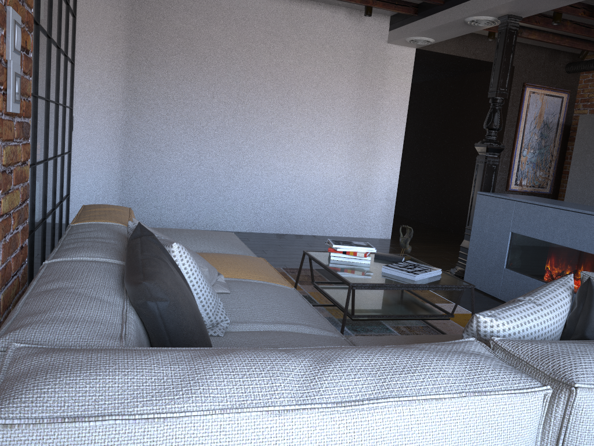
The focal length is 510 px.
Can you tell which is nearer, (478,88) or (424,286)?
(424,286)

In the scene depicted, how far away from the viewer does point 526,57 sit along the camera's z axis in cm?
689

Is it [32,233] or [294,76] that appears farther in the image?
[294,76]

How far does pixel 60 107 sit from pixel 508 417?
12.3 feet

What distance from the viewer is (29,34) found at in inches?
62.0

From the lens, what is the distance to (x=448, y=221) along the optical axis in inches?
319

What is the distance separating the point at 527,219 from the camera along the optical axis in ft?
12.9

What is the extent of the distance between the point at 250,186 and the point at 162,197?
3.36 ft

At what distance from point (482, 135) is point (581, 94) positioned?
1.41 m

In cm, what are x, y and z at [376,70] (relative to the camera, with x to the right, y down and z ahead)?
(97, -190, 628)

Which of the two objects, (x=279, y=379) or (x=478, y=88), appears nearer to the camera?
(x=279, y=379)

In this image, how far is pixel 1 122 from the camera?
4.19ft

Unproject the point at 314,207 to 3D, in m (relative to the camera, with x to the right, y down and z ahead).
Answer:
(0.22, -0.23, 6.36)

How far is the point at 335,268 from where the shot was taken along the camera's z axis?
2.93 meters

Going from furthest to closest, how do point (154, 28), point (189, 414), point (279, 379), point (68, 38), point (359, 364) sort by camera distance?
point (154, 28), point (68, 38), point (359, 364), point (279, 379), point (189, 414)

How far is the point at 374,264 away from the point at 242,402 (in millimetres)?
2344

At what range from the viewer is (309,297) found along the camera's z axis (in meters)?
3.70

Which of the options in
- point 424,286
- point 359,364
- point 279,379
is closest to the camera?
point 279,379

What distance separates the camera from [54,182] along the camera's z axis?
3700 mm

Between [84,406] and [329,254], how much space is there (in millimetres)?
2567

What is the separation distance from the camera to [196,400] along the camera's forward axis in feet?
2.72

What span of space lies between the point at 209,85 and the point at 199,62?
26cm

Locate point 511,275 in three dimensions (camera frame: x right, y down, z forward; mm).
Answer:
(1697, 388, 4061)
